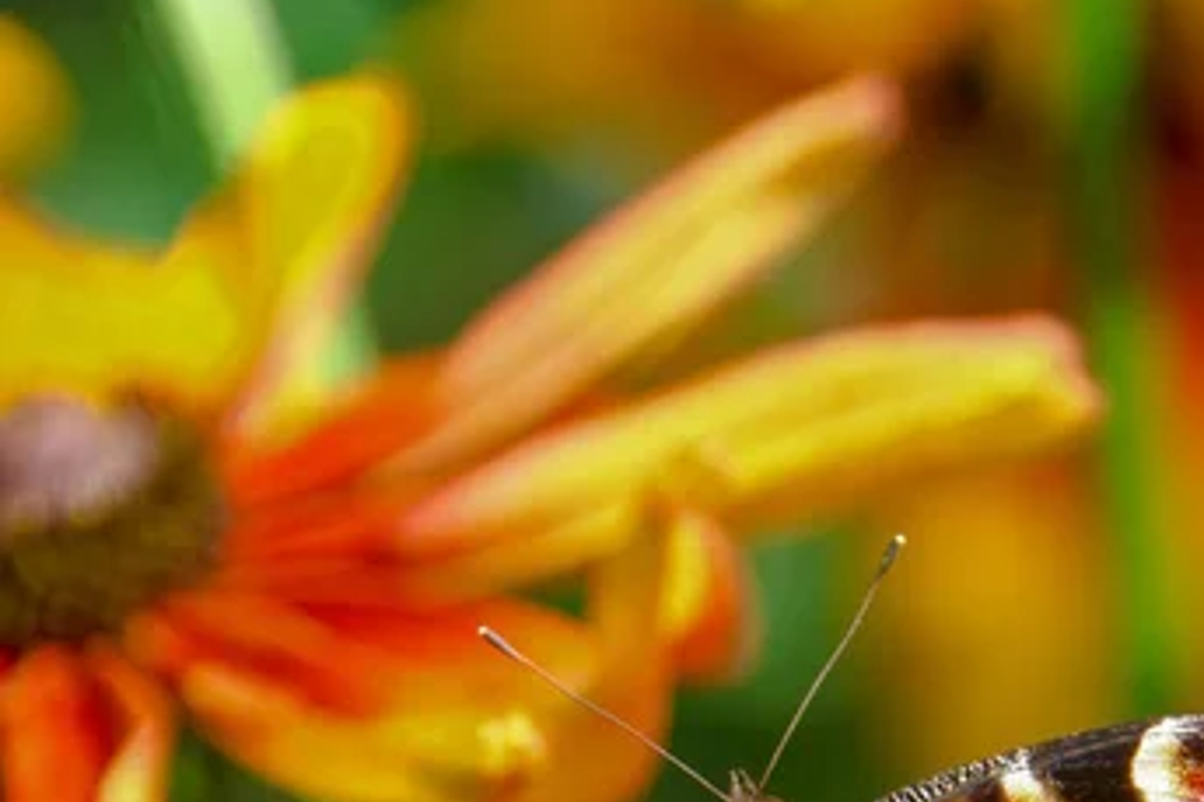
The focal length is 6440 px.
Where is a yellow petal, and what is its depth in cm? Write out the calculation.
Location: (768, 443)
Opposite edges: (404, 541), (1076, 358)
Size in pixels = √((1076 - 404)² + (541 - 358)²) = 696 px
Real size ≈ 3.7 cm
Depth = focal length × real size / size in pixels = 6440 × 3.7 / 696 = 34.2 cm
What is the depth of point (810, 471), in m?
0.342
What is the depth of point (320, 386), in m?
0.381
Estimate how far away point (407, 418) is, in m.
0.370
